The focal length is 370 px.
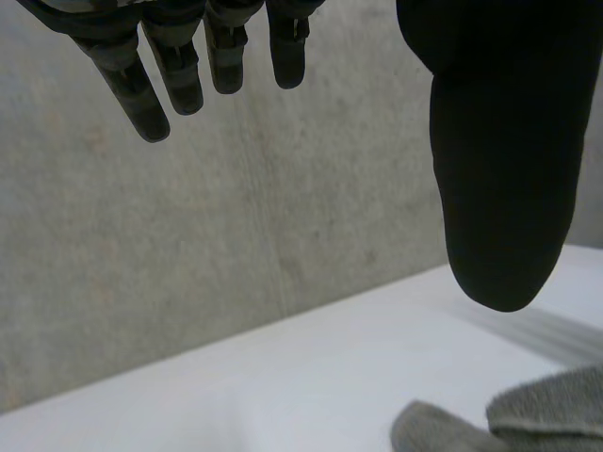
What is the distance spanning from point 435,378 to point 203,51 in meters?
0.625

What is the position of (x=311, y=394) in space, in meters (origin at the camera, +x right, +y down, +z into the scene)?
(0.012, 0.220, 0.491)

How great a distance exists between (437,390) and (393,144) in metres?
0.512

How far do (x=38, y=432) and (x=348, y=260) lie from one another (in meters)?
0.588

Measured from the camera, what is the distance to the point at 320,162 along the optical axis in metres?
0.738

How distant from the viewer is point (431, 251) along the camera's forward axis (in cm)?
85.6

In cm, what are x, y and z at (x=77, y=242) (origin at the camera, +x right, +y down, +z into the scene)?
(-37.2, 2.2, 60.8)

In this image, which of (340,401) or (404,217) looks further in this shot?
(404,217)

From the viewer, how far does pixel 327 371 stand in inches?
20.97

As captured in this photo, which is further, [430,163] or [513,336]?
[430,163]

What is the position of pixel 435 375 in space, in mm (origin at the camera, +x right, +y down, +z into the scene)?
(171, 187, 471)

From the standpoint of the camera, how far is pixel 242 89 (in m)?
0.670

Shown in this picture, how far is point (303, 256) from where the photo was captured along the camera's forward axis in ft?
2.455

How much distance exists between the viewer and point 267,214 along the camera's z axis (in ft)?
2.337

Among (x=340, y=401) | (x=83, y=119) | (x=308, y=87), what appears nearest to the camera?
(x=340, y=401)

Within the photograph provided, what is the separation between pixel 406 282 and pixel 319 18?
56.7cm

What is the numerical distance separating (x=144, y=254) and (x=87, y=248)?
90 millimetres

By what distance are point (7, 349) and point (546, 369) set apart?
0.788m

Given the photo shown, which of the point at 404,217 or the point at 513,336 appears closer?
the point at 513,336

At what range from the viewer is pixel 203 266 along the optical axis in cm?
68.2

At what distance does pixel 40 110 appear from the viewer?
1.864 feet

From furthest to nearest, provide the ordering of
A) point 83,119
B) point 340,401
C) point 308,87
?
point 308,87 → point 83,119 → point 340,401

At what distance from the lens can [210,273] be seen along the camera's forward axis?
2.256ft
